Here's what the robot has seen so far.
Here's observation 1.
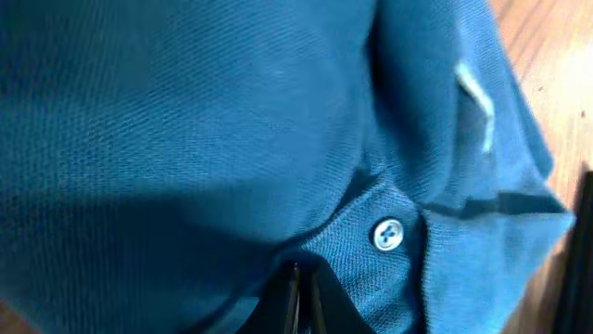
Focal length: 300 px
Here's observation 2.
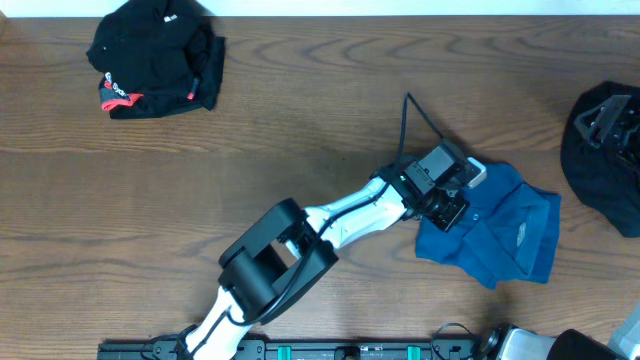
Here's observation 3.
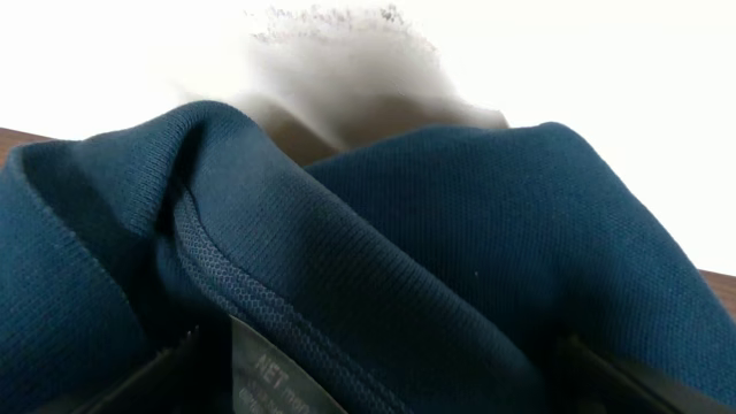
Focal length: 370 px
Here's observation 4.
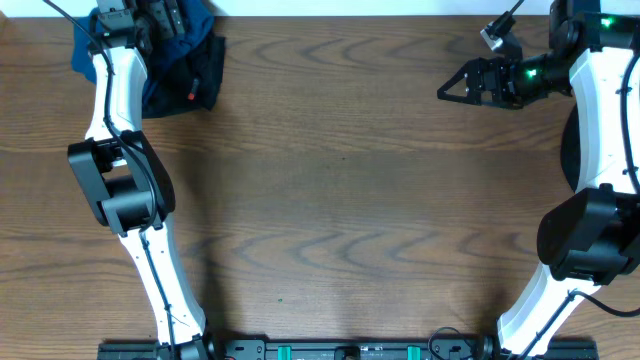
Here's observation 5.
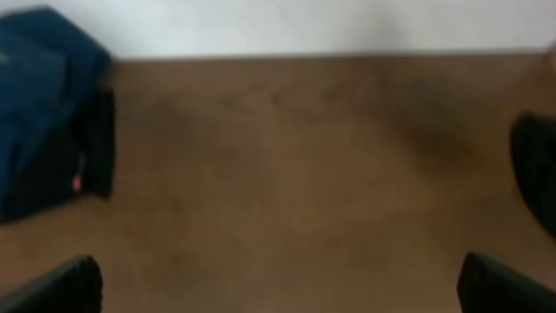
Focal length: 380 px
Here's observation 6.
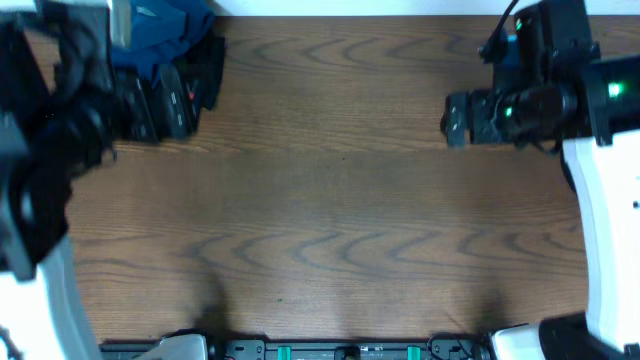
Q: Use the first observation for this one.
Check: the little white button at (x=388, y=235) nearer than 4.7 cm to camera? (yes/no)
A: No.
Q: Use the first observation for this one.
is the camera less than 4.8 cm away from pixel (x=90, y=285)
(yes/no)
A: No.
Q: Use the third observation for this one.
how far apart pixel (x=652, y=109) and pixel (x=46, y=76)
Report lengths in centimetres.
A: roughly 31.1 cm
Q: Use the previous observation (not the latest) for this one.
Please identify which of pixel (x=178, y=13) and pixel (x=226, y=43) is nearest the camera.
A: It looks like pixel (x=178, y=13) is nearer.
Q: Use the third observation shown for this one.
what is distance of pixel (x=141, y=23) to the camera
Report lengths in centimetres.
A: 16.5 cm.
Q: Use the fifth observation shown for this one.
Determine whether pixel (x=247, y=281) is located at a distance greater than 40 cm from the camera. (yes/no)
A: Yes.
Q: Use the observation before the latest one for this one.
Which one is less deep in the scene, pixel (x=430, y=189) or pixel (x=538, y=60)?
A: Pixel (x=430, y=189) is closer.
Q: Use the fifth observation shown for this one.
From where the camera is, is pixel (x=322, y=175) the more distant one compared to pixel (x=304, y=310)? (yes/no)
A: Yes.
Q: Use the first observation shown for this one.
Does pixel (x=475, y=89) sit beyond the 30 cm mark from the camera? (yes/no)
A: No.
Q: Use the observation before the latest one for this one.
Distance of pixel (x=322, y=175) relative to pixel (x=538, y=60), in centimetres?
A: Somewhere around 73.4 cm.
